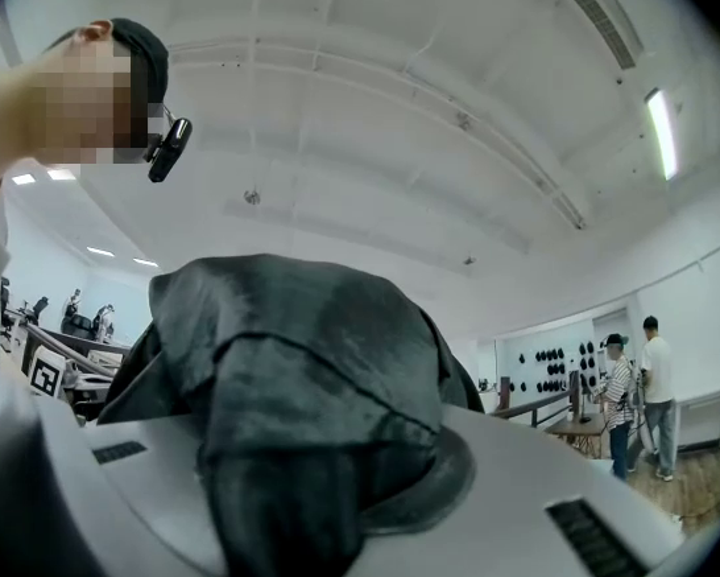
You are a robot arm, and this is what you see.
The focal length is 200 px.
**Question:** Tell me the distance from the viewpoint to point [272, 163]. Reply in plain English.
**Answer:** Point [272, 163] sits 2.21 m from the camera.

**Question:** How far away from the viewer does point [352, 119] sit? Reply in plain English.
**Answer:** Point [352, 119] lies at roughly 1.73 m from the camera.

**Question:** Need the farther of point [425, 155] and point [338, 213] from the camera. Reply in plain English.
**Answer:** Between point [338, 213] and point [425, 155], the one that lies farther from the camera is point [338, 213].

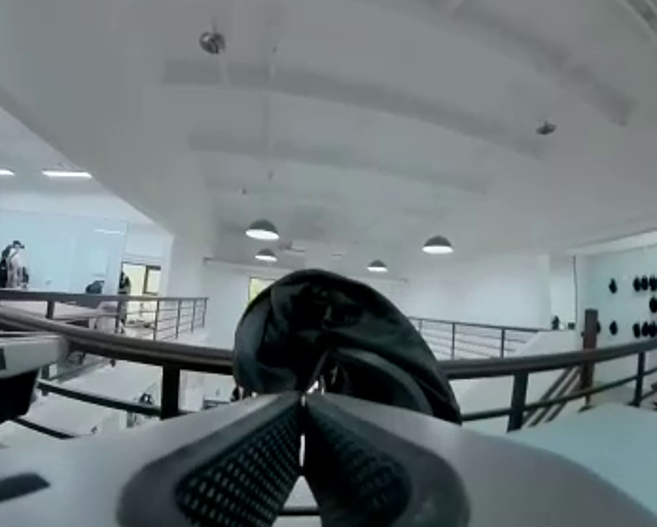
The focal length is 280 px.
**Question:** Tell me the distance from the viewpoint to point [40, 224]. Reply in plain English.
**Answer:** Point [40, 224] sits 4.11 m from the camera.

**Question:** How far away from the viewer does point [286, 52] sit? Reply in plain English.
**Answer:** Point [286, 52] lies at roughly 2.54 m from the camera.

**Question:** Need the farther of point [394, 205] and point [239, 18] from the camera. Reply in plain English.
**Answer:** Between point [239, 18] and point [394, 205], the one that lies farther from the camera is point [394, 205].

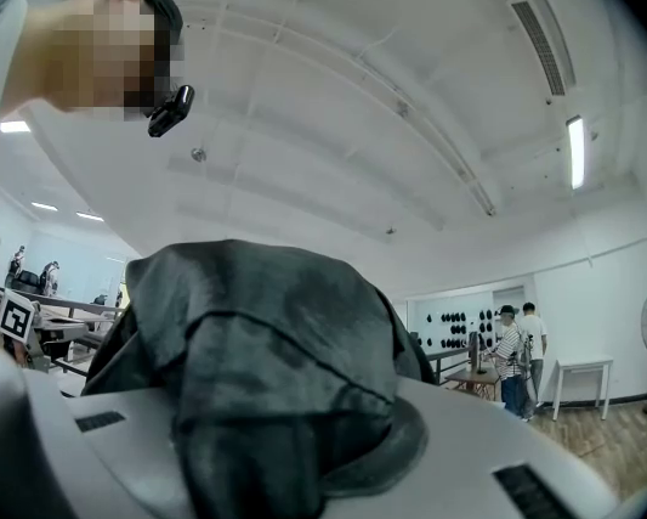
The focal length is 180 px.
**Question:** Tell me the distance from the viewpoint to point [364, 225]. Reply in plain English.
**Answer:** Point [364, 225] sits 4.39 m from the camera.

**Question:** How far away from the viewer does point [328, 246] sit? Reply in plain English.
**Answer:** Point [328, 246] lies at roughly 5.39 m from the camera.

**Question:** Need the farther of point [267, 127] and point [245, 108] from the camera. Reply in plain English.
**Answer:** Between point [245, 108] and point [267, 127], the one that lies farther from the camera is point [267, 127].

